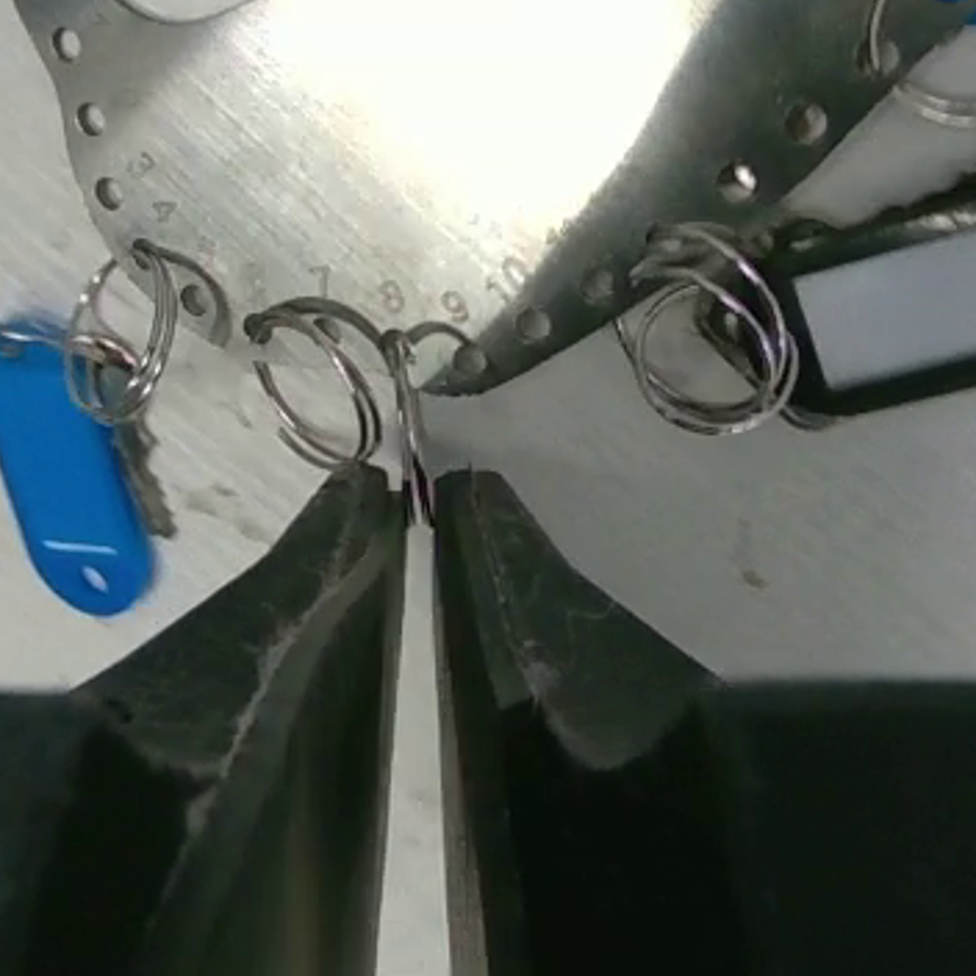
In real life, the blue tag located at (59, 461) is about 5 centimetres long.
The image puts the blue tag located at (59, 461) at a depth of 18 centimetres.
